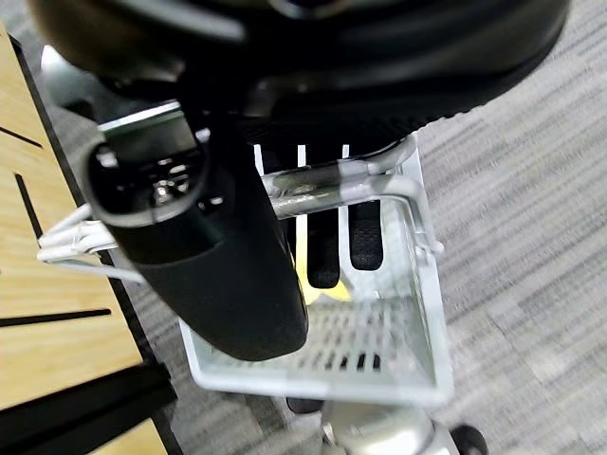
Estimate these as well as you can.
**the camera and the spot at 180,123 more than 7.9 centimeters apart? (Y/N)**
N.

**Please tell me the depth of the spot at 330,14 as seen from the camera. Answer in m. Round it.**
About 0.04 meters.

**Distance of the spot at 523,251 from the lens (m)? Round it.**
About 0.56 meters.

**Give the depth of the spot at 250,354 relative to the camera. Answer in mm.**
About 87 millimeters.

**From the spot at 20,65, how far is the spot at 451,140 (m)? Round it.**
About 1.28 meters.

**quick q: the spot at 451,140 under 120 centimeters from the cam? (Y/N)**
Y.

